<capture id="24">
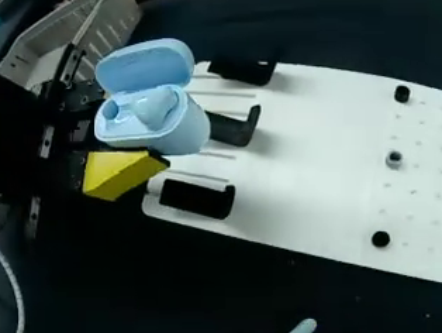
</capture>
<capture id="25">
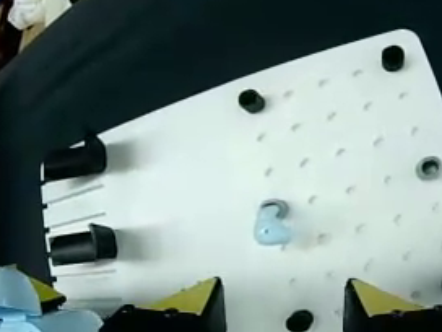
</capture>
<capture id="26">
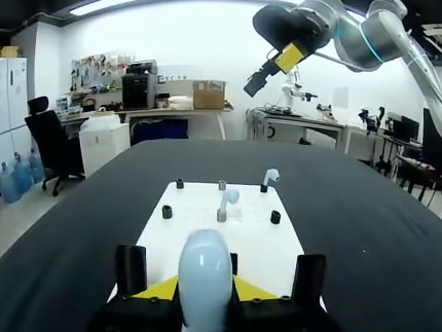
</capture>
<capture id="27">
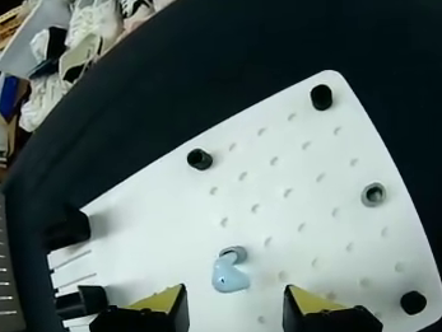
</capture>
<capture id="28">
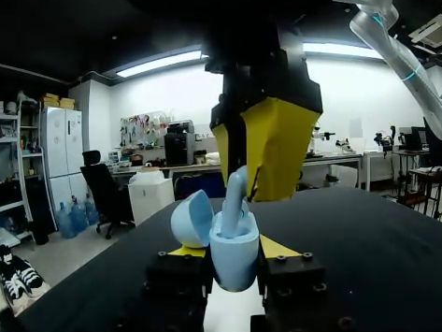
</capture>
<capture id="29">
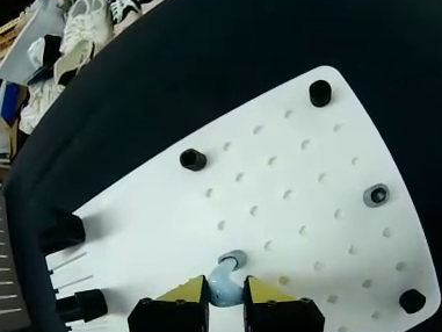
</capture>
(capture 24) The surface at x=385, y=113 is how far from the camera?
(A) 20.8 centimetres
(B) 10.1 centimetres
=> A
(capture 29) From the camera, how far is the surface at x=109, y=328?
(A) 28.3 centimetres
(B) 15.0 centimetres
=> B
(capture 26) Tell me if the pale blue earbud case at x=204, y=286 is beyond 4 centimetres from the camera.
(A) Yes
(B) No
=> A
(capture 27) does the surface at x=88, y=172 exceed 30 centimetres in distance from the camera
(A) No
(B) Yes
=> A
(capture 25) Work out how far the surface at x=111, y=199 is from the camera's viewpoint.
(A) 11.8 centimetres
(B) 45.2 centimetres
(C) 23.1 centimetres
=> C
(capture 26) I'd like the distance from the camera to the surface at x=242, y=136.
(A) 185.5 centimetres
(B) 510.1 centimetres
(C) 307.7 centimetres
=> C
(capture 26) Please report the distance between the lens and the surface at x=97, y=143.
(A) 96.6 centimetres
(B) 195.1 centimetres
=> B
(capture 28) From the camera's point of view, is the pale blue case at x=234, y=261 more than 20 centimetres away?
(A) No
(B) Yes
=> A
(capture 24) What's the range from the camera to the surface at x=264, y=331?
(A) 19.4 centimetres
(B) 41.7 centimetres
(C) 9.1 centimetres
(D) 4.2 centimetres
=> A
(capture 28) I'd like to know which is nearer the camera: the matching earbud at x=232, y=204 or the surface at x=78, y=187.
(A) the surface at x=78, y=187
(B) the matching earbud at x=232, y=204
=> B
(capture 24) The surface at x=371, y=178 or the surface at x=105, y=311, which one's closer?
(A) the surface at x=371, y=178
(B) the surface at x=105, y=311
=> A
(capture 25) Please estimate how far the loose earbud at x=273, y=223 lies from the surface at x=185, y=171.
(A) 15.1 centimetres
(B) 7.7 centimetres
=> B
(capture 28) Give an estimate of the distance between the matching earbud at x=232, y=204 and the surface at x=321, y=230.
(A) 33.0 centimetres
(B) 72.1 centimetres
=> A
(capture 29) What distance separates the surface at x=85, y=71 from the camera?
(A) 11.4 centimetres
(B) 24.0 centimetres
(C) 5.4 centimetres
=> B
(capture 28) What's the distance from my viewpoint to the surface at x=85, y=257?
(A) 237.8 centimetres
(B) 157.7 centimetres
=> B
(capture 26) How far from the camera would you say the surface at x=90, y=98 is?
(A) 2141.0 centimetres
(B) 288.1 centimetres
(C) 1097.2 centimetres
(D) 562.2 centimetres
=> B
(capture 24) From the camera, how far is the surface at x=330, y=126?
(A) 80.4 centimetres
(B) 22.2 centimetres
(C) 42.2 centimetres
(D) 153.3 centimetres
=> B
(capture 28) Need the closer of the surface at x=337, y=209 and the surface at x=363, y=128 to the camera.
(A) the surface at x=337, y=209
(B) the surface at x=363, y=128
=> A
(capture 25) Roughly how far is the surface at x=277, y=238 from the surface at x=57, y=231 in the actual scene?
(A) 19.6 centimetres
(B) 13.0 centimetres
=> A
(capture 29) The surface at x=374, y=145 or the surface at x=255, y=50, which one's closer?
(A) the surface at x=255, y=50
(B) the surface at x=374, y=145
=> B
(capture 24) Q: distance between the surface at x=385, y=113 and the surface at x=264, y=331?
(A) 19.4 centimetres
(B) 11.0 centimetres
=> A
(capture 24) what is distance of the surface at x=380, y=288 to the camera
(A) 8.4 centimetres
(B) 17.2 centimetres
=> B
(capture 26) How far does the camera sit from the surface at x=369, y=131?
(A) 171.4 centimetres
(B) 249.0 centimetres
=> B
